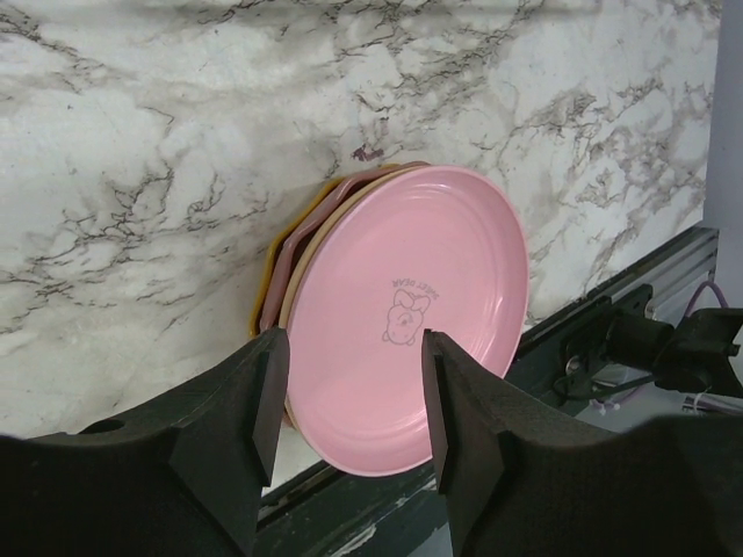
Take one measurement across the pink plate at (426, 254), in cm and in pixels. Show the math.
True size ≈ 19.2 cm
Edges: (301, 432), (507, 202)
Apparent size = √((507 - 301)² + (432 - 202)²) = 309 px
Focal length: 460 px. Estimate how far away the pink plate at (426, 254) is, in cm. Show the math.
Distance = focal length · true size / apparent size = 460 · 19.2 / 309 = 28.6 cm
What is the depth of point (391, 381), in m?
0.30
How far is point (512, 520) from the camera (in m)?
0.07
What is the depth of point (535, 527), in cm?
6.0
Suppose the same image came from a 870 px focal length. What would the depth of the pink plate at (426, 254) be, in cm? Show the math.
Distance = focal length · true size / apparent size = 870 · 19.2 / 309 = 54.1 cm
